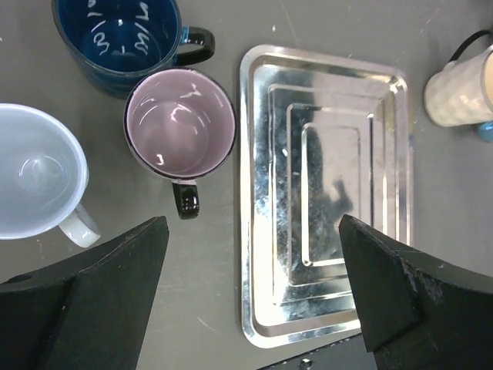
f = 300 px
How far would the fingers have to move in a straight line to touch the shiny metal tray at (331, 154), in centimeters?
approximately 26.7 cm
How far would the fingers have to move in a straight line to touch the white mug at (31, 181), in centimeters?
approximately 19.9 cm
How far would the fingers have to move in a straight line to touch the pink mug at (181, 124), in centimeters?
approximately 20.4 cm
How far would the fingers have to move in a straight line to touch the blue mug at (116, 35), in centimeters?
approximately 24.2 cm
